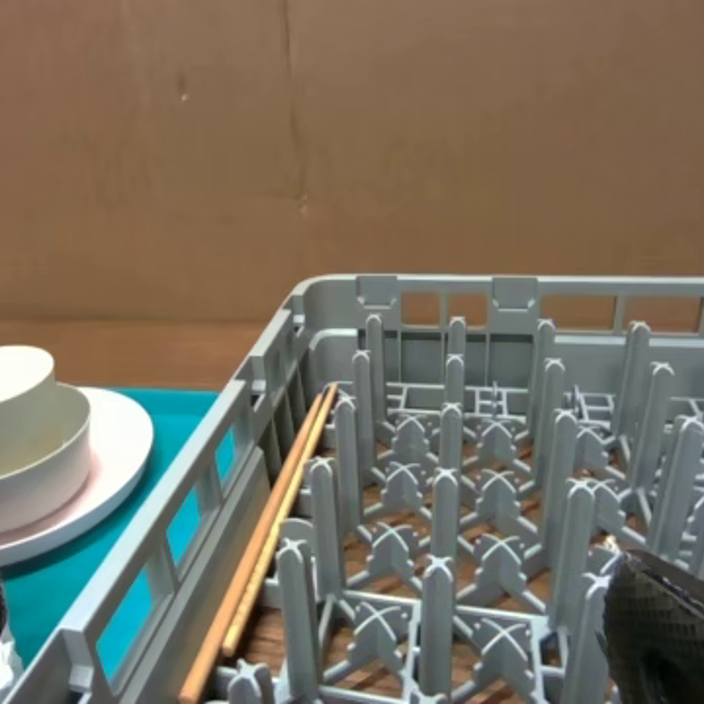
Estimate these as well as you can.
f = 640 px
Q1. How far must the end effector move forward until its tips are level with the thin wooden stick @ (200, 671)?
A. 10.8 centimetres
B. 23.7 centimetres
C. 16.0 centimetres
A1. A

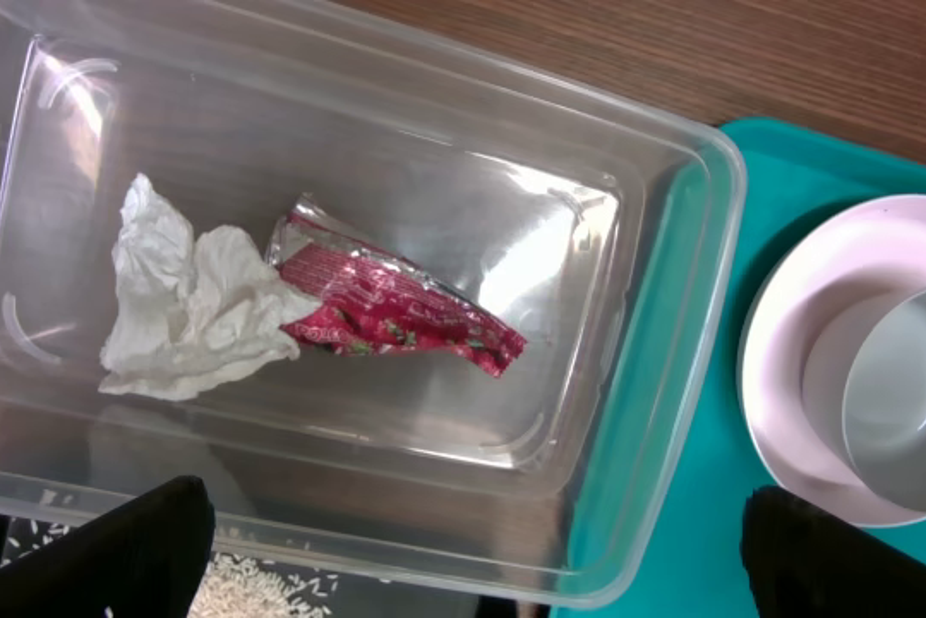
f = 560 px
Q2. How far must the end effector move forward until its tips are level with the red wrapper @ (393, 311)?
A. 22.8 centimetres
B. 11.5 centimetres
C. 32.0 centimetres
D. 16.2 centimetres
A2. D

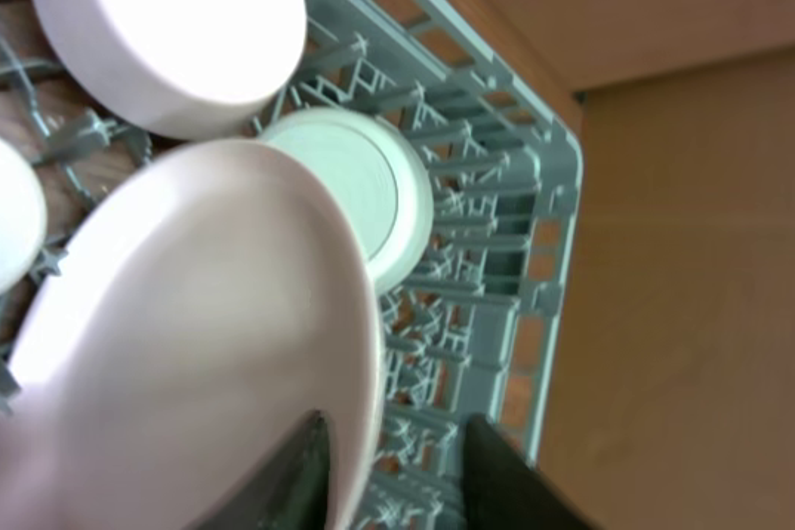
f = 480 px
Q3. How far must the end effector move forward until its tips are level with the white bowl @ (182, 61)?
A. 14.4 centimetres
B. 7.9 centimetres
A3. A

